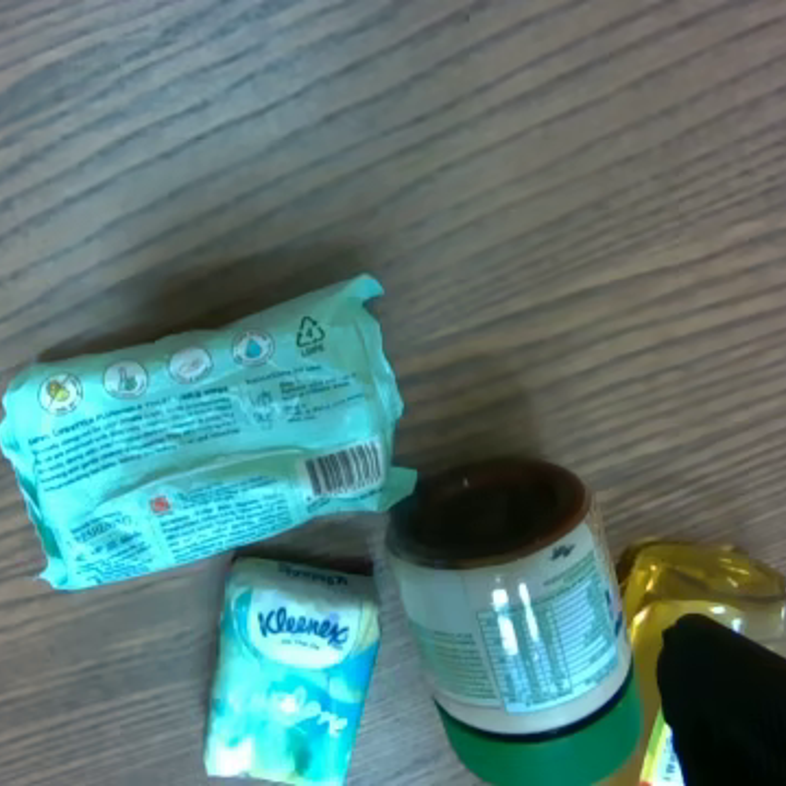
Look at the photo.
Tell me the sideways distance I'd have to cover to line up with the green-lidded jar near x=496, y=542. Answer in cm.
Right by 4.9 cm.
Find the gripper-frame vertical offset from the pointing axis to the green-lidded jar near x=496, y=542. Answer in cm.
Down by 5.2 cm.
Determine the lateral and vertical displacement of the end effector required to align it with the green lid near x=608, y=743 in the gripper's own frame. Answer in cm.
Right by 8.5 cm, down by 11.3 cm.
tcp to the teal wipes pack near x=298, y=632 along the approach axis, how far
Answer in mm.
Approx. 106 mm.
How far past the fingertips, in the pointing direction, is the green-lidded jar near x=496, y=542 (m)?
Approx. 0.094 m.
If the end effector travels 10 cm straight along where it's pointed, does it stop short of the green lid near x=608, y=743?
No.
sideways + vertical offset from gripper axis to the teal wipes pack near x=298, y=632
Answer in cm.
Left by 0.9 cm, down by 9.7 cm.
